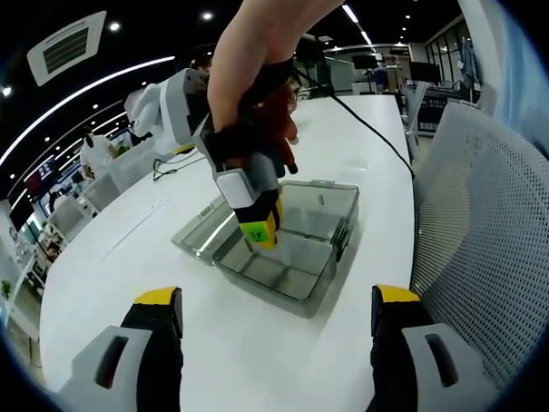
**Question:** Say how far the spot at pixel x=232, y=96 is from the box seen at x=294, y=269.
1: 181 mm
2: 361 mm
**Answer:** 1

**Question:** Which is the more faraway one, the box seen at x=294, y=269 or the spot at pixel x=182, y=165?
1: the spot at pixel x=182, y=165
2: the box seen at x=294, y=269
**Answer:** 1

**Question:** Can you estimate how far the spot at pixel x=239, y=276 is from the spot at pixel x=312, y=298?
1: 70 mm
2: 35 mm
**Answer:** 1

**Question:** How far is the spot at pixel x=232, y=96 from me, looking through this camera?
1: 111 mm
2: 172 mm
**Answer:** 1

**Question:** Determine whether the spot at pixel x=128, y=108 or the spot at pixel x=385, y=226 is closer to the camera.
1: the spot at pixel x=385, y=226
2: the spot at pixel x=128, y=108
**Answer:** 1

